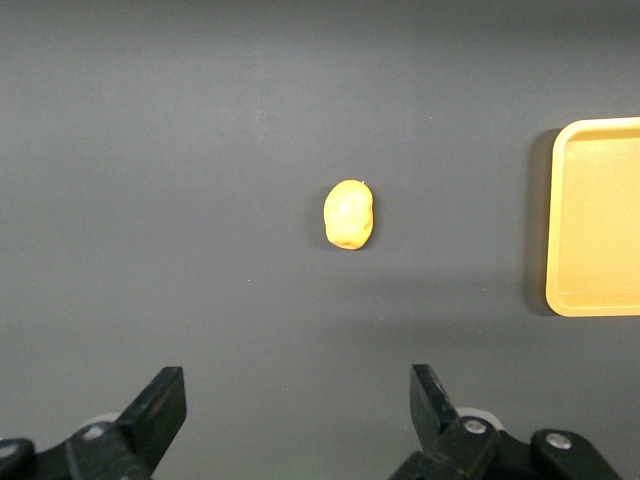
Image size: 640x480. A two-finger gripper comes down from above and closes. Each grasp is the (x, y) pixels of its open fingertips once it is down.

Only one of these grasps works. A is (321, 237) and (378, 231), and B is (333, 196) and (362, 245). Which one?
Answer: A

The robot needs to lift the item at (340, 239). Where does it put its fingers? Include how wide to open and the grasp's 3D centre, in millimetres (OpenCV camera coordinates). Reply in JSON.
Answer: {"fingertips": [[317, 215], [378, 213]], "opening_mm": 84, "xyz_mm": [35, -41, 537]}

